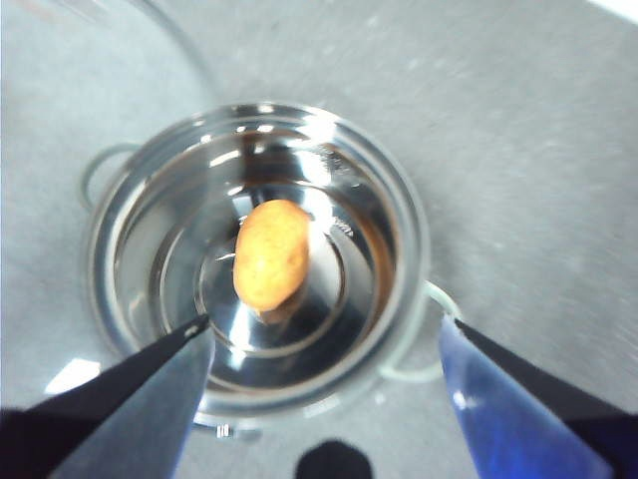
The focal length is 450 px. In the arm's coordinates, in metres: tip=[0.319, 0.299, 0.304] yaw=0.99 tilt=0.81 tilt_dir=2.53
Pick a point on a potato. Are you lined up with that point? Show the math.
Potato: pixel (271, 249)
Going straight down, the gripper lands at: (314, 388)
Offset right in the picture ≈ -0.034 m
Offset up in the picture ≈ 0.100 m
Picture right, in the arm's axes = (cos(yaw), sin(yaw)) = (cos(0.99), sin(0.99)) = (0.549, 0.836)
Picture up, in the arm's axes = (-sin(yaw), cos(yaw)) = (-0.836, 0.549)
Move = offset right · picture right + offset up · picture up = -0.034 · (0.549, 0.836) + 0.100 · (-0.836, 0.549) = (-0.102, 0.026) m
New position = tip + move = (0.319, 0.299) + (-0.102, 0.026) = (0.217, 0.325) m
Length of the move = √((-0.102)² + 0.026²) = 0.105 m
Lined up (within 0.02 m)? 0.105 ≥ 0.02, so no
